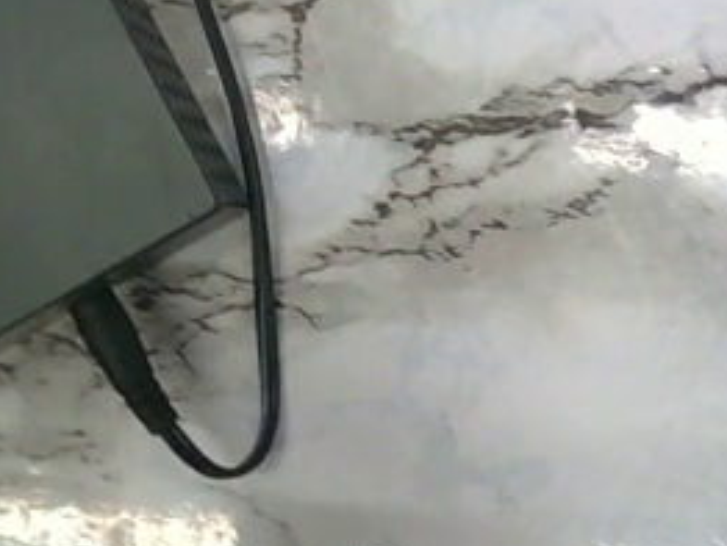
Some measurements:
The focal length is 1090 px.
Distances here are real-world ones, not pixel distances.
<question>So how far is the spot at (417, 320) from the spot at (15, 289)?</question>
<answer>6.6 centimetres</answer>
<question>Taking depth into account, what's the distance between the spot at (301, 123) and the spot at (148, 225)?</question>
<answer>3.6 centimetres</answer>
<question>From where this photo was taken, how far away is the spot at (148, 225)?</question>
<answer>16.4 centimetres</answer>
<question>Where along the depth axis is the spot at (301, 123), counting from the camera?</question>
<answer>18.7 centimetres</answer>
